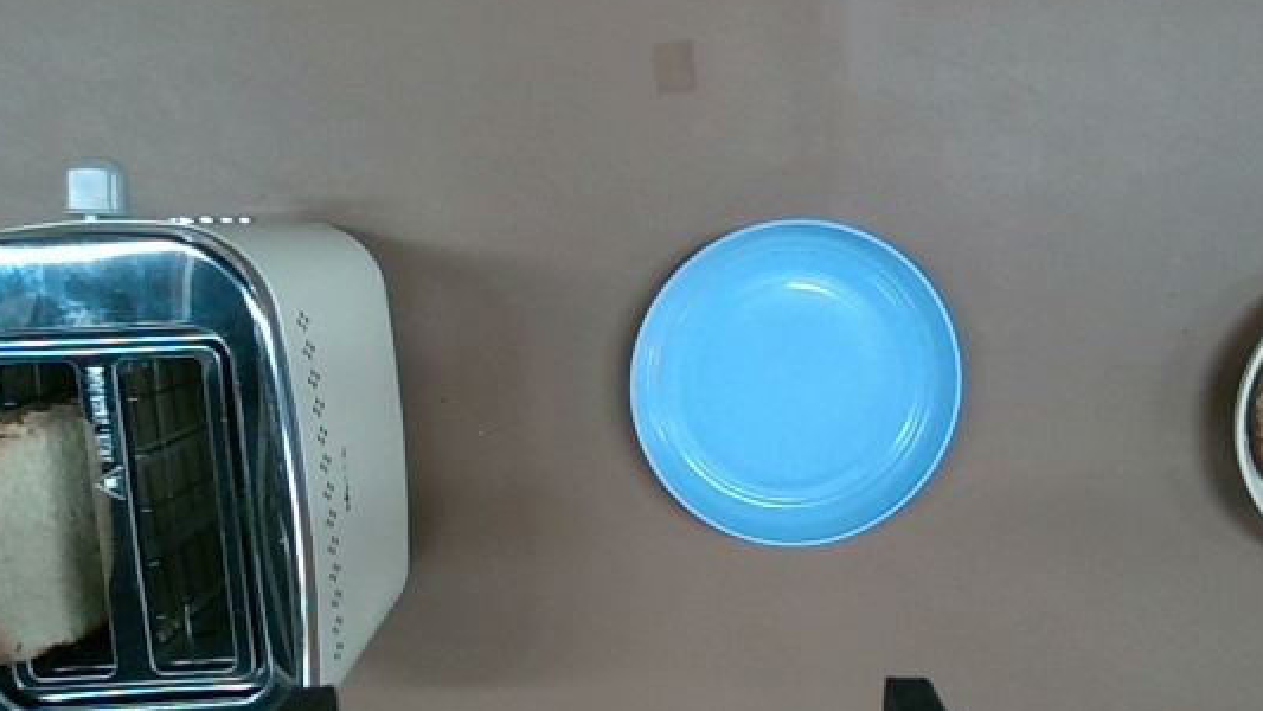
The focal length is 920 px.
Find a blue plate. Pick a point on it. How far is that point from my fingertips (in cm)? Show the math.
Where the fingertips would meet: at (618, 703), depth ≈ 16.4 cm
Blue plate: at (797, 368), depth ≈ 56.3 cm
Forward = object depth − fingertip depth = 56.3 − 16.4 = 39.9 cm
Right of the fingertips ≈ 8.5 cm
Down from the fingertips ≈ -5.5 cm
Distance = √(forward² + right² + down²) = √(39.9² + 8.5² + (-5.5)²) = 41.2 cm
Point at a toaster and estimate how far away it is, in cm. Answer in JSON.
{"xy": [219, 344], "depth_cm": 37.7}
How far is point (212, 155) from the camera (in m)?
0.541
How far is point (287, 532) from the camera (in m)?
0.394
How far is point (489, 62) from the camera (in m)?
0.538
